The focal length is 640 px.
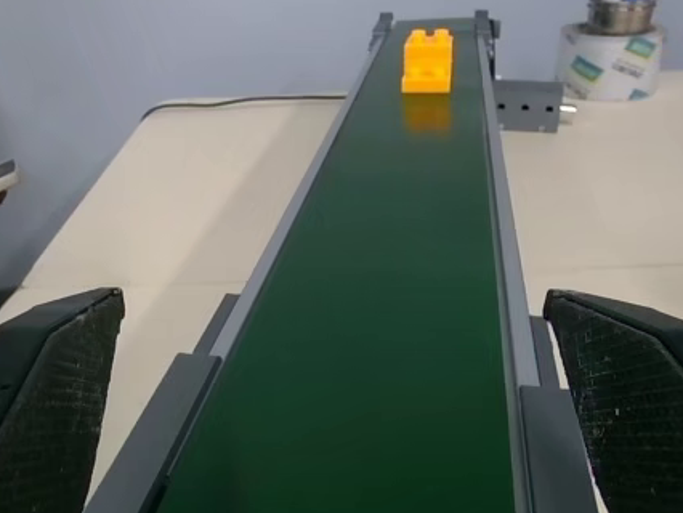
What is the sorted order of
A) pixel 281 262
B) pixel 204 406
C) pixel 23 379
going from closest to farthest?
pixel 23 379 < pixel 204 406 < pixel 281 262

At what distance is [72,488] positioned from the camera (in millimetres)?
77

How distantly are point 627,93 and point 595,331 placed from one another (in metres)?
0.590

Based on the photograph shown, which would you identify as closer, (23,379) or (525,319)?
(23,379)

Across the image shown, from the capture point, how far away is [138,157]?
0.565 m

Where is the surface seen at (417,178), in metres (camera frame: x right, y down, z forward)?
(0.033, -0.035, 0.291)

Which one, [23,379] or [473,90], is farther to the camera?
[473,90]

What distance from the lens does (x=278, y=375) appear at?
0.170 meters

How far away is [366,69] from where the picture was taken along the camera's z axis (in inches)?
19.32

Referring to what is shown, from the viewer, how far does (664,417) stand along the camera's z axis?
78mm

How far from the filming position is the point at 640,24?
0.600 m

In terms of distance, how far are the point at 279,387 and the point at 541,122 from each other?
45.1cm

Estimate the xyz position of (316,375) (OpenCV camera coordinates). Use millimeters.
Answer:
(-7, 32, 170)

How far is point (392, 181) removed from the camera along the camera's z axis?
287 millimetres

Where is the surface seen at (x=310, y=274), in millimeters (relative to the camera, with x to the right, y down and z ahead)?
(-11, 6, 215)

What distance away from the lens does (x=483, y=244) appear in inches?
9.33

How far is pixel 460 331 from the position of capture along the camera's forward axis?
18.9cm

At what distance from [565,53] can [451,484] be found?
581 millimetres

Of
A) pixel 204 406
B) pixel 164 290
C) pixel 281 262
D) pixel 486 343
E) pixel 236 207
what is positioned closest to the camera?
pixel 204 406

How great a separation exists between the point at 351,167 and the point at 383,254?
0.288 feet

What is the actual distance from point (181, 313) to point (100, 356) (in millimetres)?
264

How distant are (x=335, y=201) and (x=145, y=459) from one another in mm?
156
